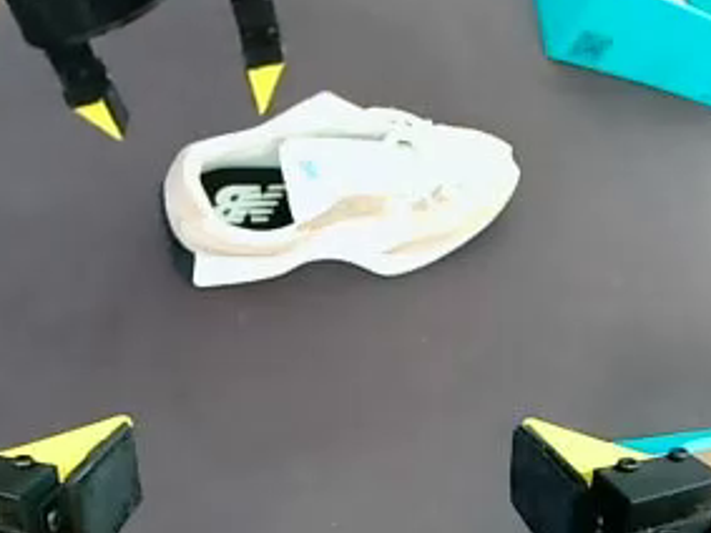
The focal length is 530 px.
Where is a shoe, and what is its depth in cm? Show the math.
Location: (355, 192)
Edges: (334, 93), (344, 261)
Apparent size = sqrt((344 - 334)**2 + (261 - 93)**2) = 168 px
True size ~ 12.6 cm
Depth = focal length * true size / apparent size = 530 * 12.6 / 168 = 39.8 cm
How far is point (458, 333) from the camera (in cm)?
42.6
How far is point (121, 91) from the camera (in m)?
0.466
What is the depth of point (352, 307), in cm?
42.4
